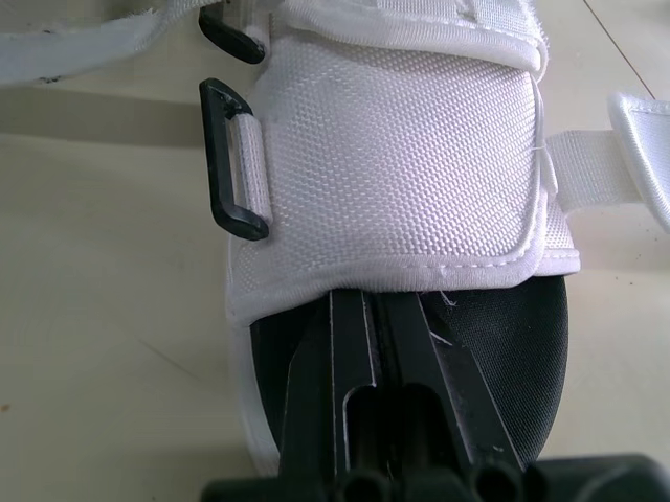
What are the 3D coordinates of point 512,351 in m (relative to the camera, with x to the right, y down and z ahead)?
(0.046, 0.026, 0.105)

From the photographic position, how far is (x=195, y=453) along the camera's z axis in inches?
3.70

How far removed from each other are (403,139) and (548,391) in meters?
0.075

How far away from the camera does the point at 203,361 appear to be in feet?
0.334

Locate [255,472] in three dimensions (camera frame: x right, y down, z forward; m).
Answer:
(-0.018, 0.050, 0.093)

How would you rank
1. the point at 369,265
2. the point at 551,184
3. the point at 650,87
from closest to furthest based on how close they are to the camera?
1. the point at 369,265
2. the point at 551,184
3. the point at 650,87

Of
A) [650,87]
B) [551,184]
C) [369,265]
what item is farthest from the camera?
[650,87]

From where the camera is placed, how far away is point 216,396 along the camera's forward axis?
0.099 m

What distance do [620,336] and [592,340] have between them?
0.63 inches

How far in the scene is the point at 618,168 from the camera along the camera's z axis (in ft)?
0.368

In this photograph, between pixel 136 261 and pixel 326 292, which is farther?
pixel 136 261

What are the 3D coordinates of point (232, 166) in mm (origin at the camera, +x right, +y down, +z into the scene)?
(-22, -18, 86)

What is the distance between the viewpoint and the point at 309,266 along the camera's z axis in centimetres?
7.7

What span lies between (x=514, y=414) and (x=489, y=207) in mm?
52

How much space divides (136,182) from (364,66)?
7.2cm

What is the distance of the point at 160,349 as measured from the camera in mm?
100

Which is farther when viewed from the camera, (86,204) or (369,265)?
(86,204)

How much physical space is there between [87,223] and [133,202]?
0.042ft

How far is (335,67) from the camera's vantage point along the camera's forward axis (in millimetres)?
92

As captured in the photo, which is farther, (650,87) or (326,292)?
(650,87)

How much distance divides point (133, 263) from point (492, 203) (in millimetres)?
90

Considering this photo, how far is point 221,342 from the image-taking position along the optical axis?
0.104 meters

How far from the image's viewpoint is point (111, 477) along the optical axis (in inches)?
3.48
